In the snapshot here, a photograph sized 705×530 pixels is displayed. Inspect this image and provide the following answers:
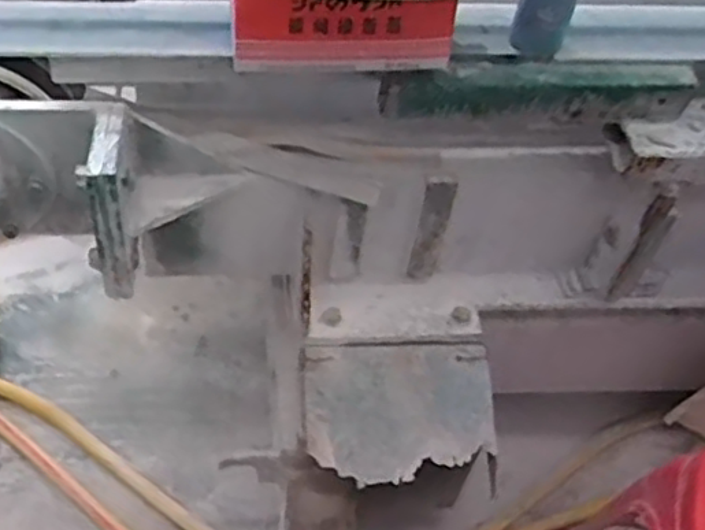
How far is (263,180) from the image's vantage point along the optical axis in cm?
105.3

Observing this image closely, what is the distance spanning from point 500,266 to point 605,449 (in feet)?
1.740

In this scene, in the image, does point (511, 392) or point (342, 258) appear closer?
point (342, 258)

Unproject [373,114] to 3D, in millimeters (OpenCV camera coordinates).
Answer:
(27, -210, 1120)

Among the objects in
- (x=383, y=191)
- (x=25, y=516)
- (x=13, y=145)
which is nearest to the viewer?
(x=13, y=145)

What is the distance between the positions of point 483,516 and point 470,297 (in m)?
0.446

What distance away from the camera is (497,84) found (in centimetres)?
98.6

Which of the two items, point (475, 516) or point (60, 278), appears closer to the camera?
point (475, 516)

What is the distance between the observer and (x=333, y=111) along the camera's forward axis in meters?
1.121

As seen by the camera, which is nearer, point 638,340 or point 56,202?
point 56,202

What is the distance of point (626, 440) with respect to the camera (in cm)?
156.6

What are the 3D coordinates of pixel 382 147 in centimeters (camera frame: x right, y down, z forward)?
(4.0, -16.4, 111.9)

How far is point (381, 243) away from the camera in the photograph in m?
1.152

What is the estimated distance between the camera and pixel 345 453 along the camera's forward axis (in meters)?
1.089

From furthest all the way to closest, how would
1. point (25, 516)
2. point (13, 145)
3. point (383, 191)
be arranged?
point (25, 516) → point (383, 191) → point (13, 145)

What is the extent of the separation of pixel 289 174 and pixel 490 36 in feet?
1.032

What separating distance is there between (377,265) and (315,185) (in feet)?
0.632

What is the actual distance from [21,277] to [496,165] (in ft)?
3.537

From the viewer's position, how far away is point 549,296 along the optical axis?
1.251 metres

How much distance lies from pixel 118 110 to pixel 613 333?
93.7cm

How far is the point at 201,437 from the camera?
4.875ft

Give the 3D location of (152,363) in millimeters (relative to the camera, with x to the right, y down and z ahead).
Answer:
(-401, 198, 1567)

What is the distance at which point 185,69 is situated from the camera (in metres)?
0.958
